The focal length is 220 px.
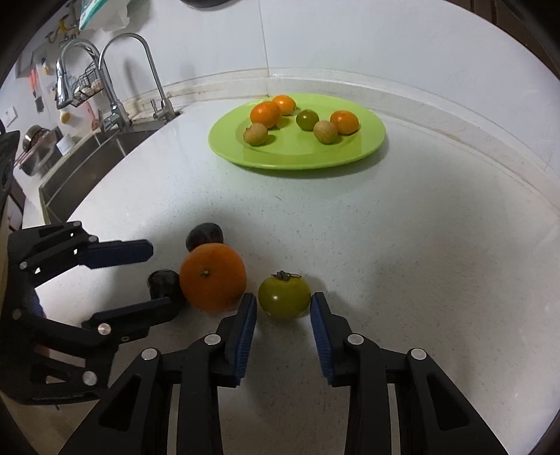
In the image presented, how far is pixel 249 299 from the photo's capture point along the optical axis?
0.354 feet

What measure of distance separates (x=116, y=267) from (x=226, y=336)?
15.4 centimetres

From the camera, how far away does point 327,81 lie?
0.282 m

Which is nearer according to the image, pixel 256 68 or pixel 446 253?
pixel 446 253

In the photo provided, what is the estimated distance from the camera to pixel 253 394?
0.098 meters

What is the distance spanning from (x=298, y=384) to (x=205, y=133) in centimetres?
32.6

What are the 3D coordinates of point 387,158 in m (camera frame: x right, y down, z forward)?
(0.117, -0.091, 0.208)

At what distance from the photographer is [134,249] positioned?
124 mm

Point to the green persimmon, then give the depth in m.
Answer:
(284, 295), 0.109 m

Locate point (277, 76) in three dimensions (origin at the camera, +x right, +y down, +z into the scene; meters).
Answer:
(-0.010, -0.303, 0.315)

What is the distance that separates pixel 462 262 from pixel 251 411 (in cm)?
18.5

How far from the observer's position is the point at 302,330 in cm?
11.9

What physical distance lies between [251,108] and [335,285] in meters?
0.284

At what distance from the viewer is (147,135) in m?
0.361

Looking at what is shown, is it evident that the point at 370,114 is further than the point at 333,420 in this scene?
Yes

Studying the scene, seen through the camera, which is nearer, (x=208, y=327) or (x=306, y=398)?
(x=306, y=398)

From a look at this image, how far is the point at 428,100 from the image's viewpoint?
229 millimetres

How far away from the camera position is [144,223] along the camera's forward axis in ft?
0.605
